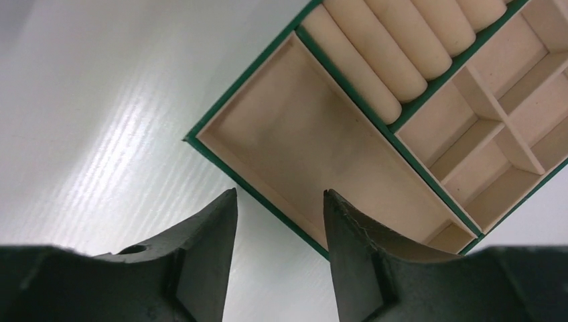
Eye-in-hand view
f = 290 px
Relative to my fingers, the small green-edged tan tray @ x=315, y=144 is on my right.
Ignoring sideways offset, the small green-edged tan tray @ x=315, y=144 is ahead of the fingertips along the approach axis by 24 millimeters.
